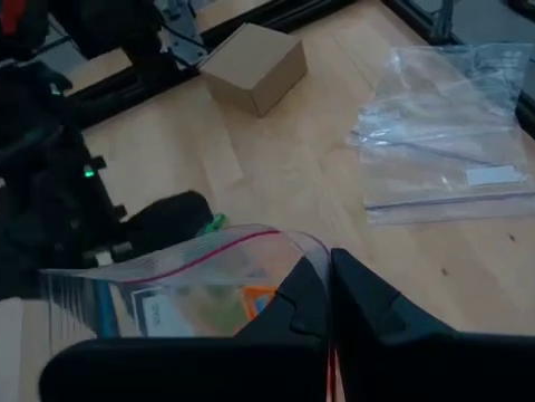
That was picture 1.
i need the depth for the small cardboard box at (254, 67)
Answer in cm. That's 46.7 centimetres.
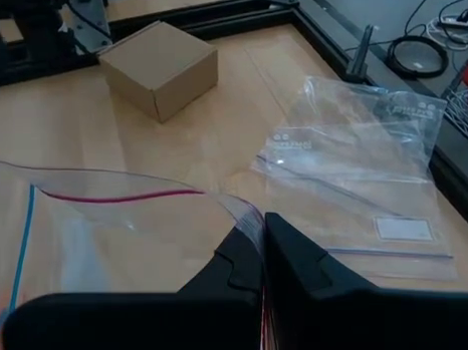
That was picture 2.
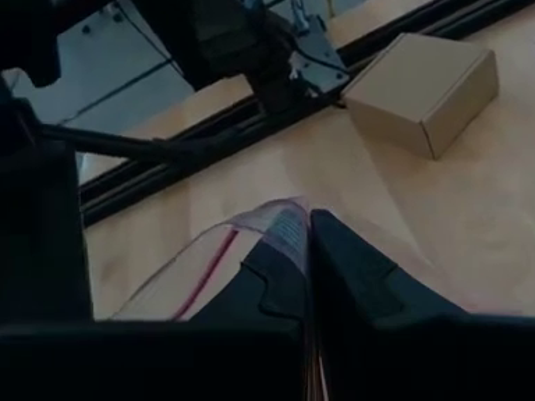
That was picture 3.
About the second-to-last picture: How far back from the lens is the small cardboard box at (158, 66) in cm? Estimated at 38.0 centimetres.
